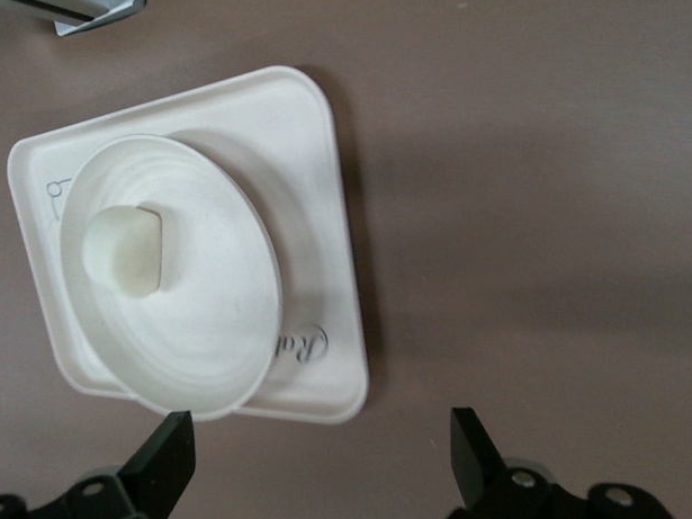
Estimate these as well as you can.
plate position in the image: (x=204, y=324)
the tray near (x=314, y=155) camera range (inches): 10.1
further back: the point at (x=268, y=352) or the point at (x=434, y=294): point at (x=268, y=352)
